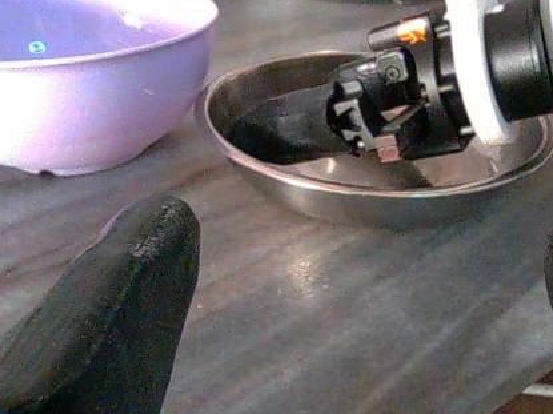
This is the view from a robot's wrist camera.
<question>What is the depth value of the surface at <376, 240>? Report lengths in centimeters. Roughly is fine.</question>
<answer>20 cm</answer>
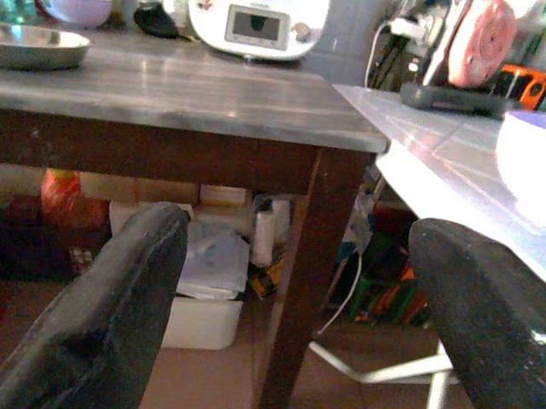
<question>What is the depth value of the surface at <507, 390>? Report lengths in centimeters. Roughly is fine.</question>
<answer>6 cm</answer>
